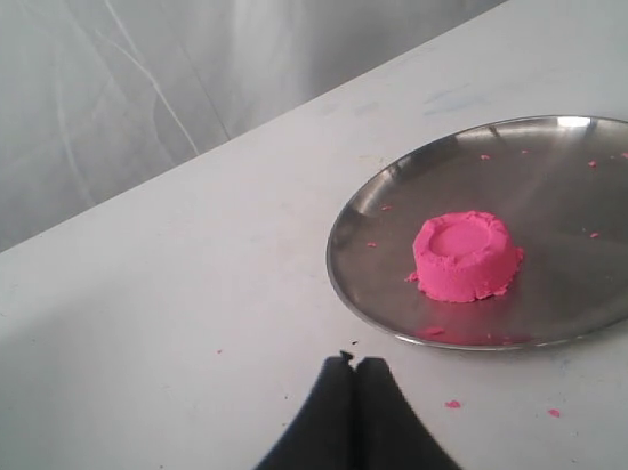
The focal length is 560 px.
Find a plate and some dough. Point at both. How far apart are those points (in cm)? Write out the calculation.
Plate: pixel (578, 292), depth ≈ 33.1 cm
Dough: pixel (465, 254), depth ≈ 34.9 cm
Difference across the image ≈ 6.6 cm
Depth difference = 34.9 − 33.1 = 1.8 cm
Straight-line distance = √(difference across the image² + depth difference²) = √(6.6² + 1.8²) = 6.8 cm
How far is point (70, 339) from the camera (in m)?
0.48
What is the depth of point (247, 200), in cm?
59.1
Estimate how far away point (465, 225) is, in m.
0.37
